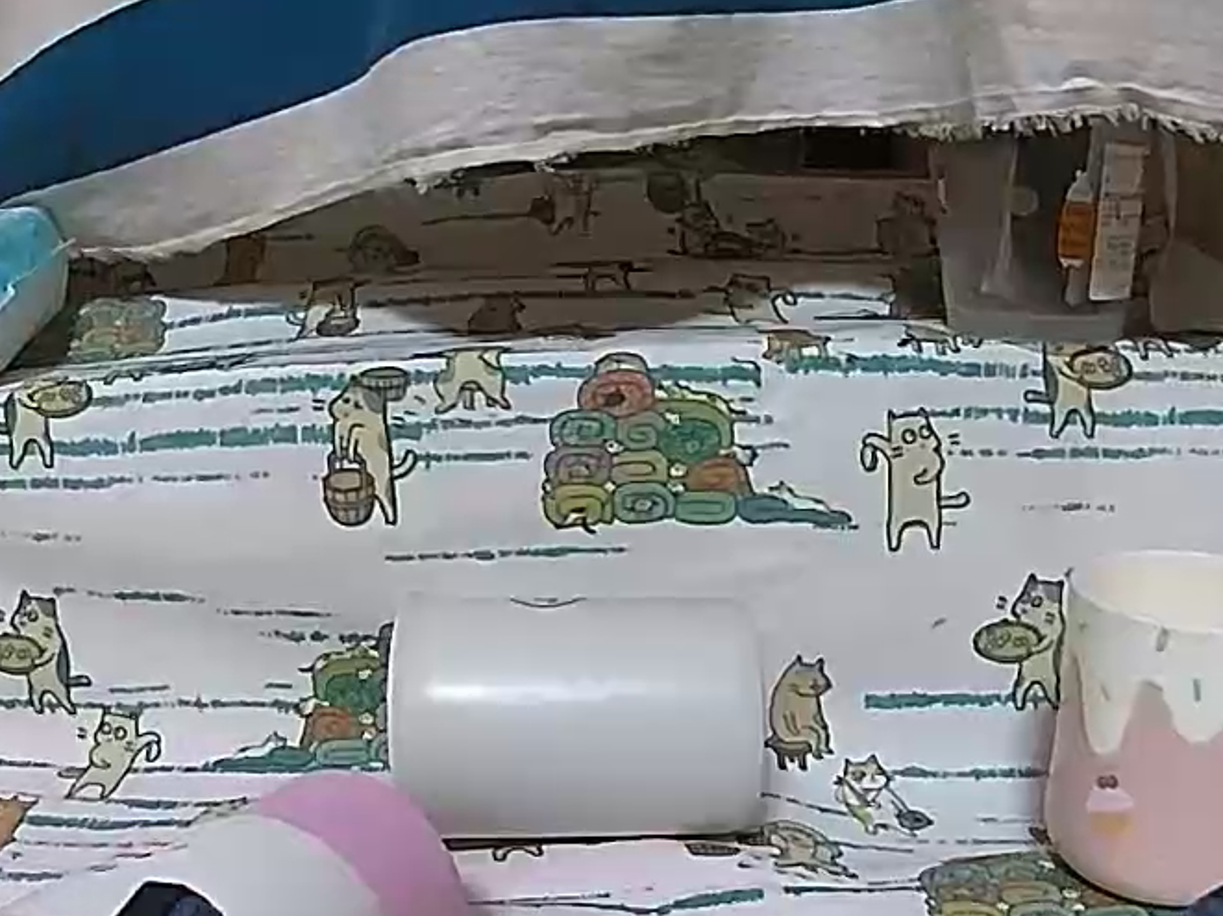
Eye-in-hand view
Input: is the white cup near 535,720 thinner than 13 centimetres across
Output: yes
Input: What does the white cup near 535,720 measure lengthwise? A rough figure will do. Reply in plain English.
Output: 11 centimetres end to end.
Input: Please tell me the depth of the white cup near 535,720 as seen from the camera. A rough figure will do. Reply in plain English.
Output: Close to 33 centimetres.
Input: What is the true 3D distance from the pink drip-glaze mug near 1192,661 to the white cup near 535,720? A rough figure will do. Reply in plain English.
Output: Looks like 19 centimetres.
